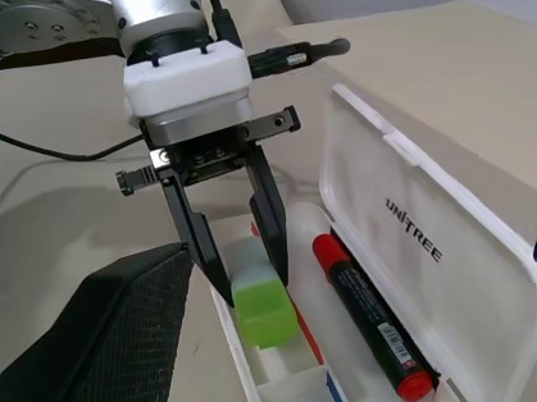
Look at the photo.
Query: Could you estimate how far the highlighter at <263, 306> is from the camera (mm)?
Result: 258 mm.
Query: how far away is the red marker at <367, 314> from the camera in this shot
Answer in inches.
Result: 10.3 in.
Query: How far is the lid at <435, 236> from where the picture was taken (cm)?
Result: 24.5 cm.
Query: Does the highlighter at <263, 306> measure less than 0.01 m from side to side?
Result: No.
